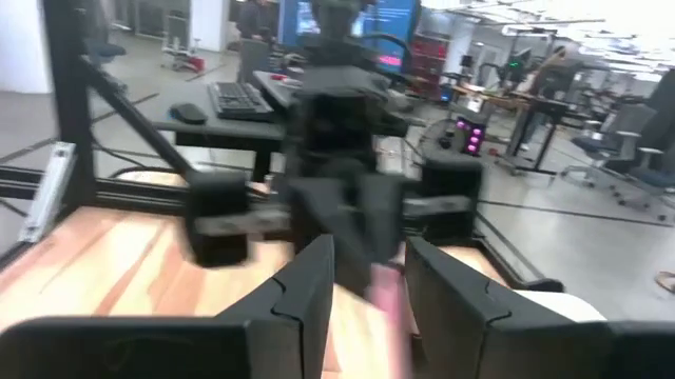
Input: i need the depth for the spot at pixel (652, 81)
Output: The depth is 4382 millimetres.
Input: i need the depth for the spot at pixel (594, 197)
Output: The depth is 4272 millimetres.
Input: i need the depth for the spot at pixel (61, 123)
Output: The depth is 496 millimetres.
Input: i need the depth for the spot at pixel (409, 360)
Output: The depth is 395 millimetres.
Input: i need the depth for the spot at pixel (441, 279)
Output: The depth is 76 millimetres.
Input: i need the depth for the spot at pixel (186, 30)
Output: The depth is 4473 millimetres.
